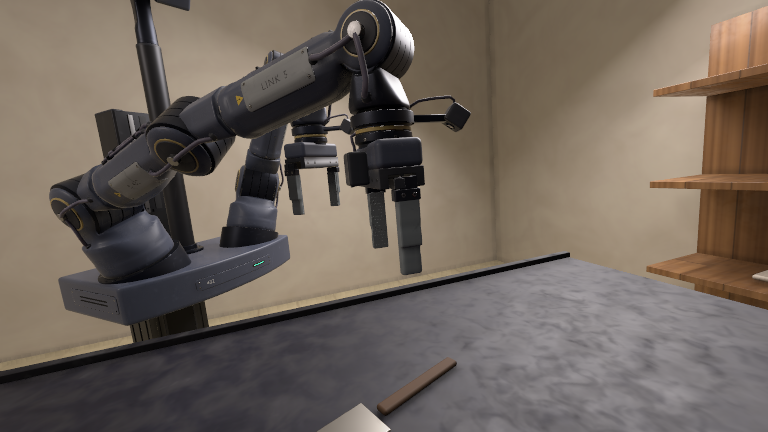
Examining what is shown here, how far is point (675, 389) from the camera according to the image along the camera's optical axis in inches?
14.10

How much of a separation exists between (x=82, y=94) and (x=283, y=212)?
1440 millimetres

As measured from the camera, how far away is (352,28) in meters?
0.29

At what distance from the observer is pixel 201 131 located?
0.41 m

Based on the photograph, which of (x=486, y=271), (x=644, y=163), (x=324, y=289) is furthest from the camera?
(x=324, y=289)

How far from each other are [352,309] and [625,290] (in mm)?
536

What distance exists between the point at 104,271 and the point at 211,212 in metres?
1.87

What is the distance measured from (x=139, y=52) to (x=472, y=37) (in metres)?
2.82

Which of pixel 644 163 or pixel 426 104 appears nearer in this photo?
pixel 644 163

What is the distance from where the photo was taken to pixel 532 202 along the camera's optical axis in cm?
271.2

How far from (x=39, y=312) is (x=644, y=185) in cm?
389.1

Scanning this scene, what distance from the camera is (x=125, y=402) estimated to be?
0.41 m

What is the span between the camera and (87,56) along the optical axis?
2011 mm

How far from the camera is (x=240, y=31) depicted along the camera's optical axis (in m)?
2.27

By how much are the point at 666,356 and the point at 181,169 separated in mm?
710

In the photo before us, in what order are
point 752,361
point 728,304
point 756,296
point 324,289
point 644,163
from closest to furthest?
1. point 752,361
2. point 728,304
3. point 756,296
4. point 644,163
5. point 324,289

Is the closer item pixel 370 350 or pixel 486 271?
pixel 370 350

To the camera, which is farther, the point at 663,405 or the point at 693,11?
the point at 693,11

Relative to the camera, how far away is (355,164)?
33.2cm

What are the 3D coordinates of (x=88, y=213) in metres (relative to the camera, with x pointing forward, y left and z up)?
(0.576, 0.537, 0.005)

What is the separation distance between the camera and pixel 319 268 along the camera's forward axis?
265.9cm

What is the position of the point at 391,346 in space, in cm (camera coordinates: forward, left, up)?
(49.3, -1.2, -20.3)

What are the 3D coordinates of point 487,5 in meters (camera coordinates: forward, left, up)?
(2.903, -0.948, 1.929)
